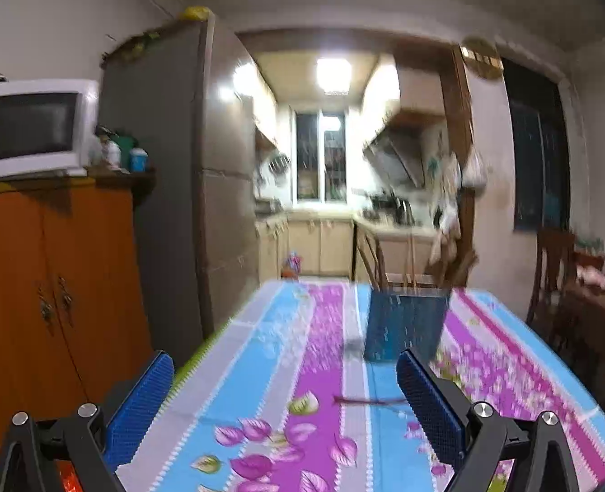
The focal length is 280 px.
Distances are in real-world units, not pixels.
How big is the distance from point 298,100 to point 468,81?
8.249 ft

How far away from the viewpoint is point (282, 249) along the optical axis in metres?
2.94

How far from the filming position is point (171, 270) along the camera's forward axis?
0.99 meters

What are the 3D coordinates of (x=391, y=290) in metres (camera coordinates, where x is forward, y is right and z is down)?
(0.442, 0.149, 0.072)

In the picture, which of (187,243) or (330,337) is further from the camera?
(187,243)

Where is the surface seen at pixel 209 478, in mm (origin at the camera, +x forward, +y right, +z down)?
(218, -101, 259)

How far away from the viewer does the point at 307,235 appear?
10.954 feet

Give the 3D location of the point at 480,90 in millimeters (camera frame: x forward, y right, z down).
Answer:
(1344, 1179, -1044)

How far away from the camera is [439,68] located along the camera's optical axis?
156.2 cm

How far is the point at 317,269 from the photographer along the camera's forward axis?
343.2 cm

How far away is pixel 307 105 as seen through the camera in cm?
354.5

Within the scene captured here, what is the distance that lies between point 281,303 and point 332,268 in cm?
268.9

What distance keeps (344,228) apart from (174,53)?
2.69m

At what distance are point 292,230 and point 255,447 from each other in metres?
3.10

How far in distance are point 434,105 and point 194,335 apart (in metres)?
2.06

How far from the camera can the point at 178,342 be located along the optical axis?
3.414 feet

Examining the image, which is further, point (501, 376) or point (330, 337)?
point (330, 337)

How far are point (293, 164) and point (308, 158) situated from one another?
0.22m

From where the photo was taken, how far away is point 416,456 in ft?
0.82

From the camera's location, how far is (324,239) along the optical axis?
10.910 ft

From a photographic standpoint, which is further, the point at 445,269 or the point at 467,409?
the point at 445,269

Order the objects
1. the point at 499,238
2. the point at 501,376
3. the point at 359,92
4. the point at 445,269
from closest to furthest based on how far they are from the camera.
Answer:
the point at 501,376
the point at 499,238
the point at 445,269
the point at 359,92

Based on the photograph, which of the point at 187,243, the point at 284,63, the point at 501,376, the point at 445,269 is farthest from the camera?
the point at 284,63
